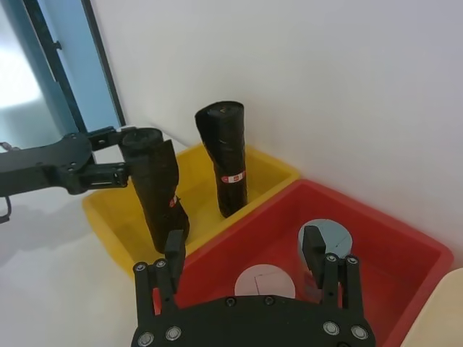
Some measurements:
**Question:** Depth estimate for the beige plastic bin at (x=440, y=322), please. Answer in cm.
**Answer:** 25.4 centimeters

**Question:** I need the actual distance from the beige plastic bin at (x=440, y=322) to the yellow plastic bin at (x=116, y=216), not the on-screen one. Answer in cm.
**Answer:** 39.3 centimeters

